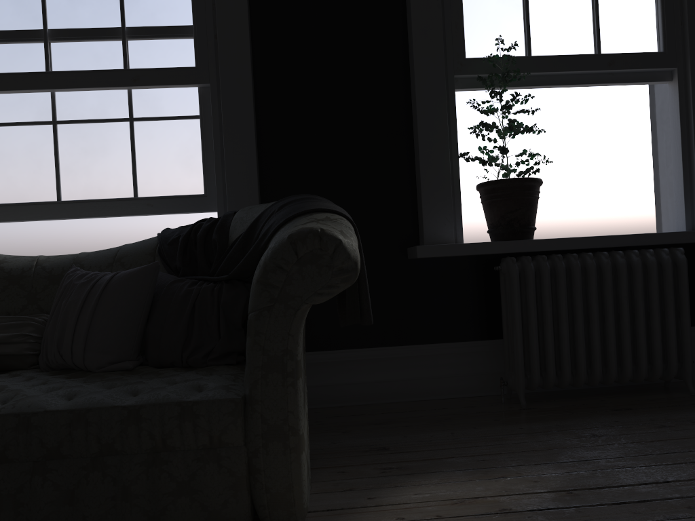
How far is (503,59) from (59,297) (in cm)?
272

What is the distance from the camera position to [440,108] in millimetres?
3480

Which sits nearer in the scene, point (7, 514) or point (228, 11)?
point (7, 514)

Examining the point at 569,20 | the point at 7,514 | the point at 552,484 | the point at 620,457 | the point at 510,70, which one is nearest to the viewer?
the point at 7,514

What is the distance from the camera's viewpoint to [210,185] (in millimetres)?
3468

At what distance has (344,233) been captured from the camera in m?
2.00

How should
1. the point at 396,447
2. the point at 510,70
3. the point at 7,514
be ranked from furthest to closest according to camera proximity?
the point at 510,70 > the point at 396,447 > the point at 7,514

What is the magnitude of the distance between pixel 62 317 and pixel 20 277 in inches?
20.6

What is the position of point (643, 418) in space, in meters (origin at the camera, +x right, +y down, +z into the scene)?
(1.43, 0.71, 2.90)

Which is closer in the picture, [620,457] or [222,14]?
[620,457]

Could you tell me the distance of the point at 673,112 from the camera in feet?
12.0

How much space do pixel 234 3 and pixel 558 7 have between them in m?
1.91

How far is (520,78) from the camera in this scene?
3.60 metres

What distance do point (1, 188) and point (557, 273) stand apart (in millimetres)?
3151

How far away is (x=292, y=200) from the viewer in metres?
2.47

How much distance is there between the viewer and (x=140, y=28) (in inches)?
134

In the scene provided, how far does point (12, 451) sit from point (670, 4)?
13.4 ft

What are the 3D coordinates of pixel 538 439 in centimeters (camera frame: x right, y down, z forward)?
(85, 74, 268)

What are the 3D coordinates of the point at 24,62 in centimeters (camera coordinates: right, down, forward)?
(-181, -118, 337)

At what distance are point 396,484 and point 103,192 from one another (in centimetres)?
235

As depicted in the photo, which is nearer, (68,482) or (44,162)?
(68,482)

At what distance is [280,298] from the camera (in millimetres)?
1885

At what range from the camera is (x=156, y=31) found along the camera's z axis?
135 inches
